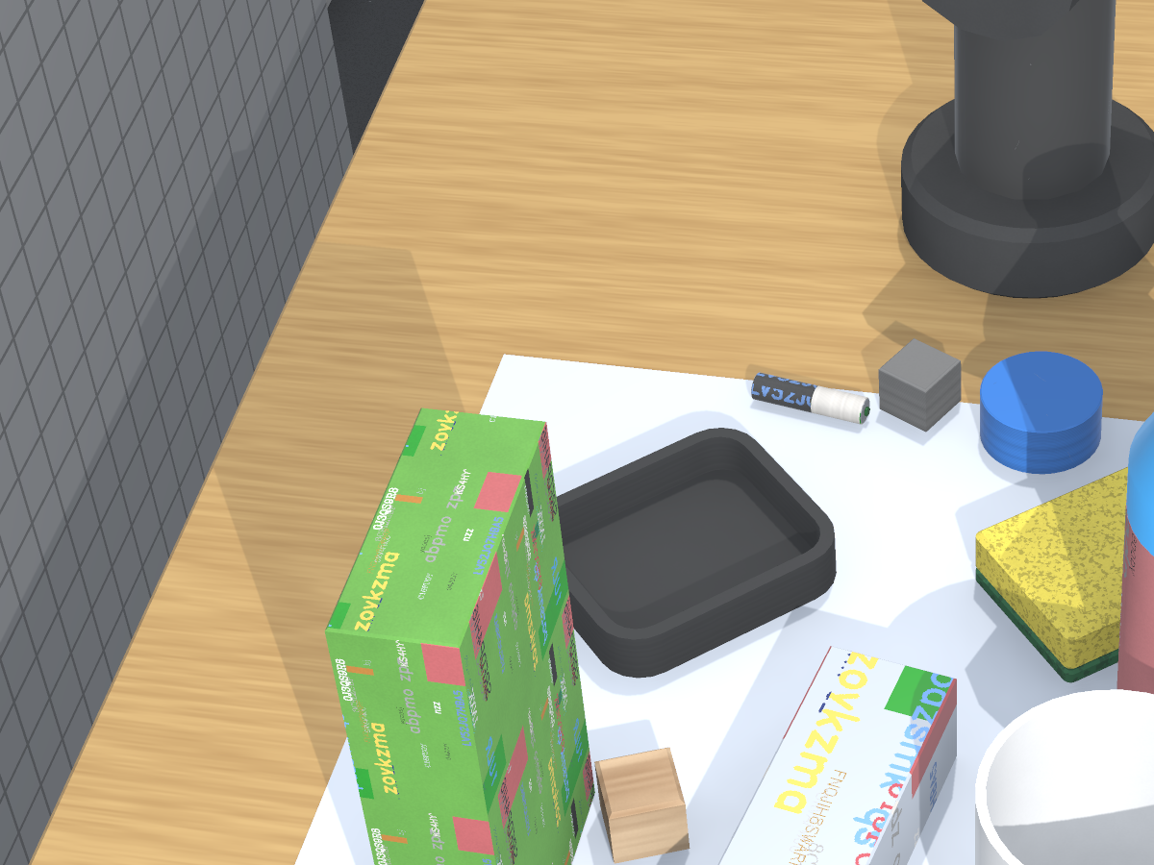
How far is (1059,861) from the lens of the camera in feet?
3.03

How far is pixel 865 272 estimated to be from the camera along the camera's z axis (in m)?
1.18

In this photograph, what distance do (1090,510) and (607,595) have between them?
0.563 feet

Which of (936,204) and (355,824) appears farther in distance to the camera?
(936,204)

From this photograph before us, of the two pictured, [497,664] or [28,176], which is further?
[28,176]

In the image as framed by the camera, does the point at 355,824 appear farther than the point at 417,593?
Yes

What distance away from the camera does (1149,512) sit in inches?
34.73

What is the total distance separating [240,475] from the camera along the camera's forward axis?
112.2 centimetres

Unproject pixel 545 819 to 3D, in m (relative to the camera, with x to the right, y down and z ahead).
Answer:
(-0.010, 0.121, 0.928)

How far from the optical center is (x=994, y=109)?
44.20 inches

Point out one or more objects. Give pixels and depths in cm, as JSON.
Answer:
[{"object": "tray", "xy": [689, 551], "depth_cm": 106.6}, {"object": "battery", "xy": [811, 398], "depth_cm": 111.1}]

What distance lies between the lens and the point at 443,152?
49.56 inches

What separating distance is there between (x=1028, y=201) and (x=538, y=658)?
347 mm

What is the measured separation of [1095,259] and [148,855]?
0.43 metres

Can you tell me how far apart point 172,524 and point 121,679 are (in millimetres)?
442

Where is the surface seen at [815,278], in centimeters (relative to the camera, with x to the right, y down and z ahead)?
(9.4, -6.1, 117.7)

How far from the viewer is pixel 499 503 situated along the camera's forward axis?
852 mm

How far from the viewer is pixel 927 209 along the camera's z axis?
3.780ft
